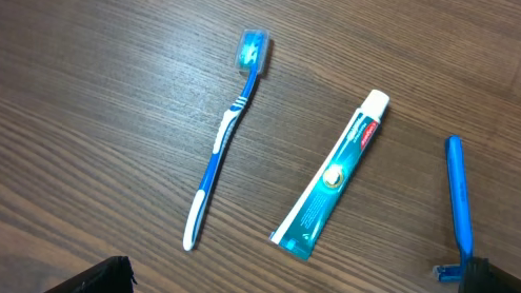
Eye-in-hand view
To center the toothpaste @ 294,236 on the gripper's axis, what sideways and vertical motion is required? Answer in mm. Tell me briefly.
Move 3 millimetres left and 105 millimetres down.
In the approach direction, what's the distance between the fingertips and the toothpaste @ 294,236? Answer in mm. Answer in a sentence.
Along the gripper's pointing direction, the toothpaste @ 294,236 lies ahead of the fingertips by 142 millimetres.
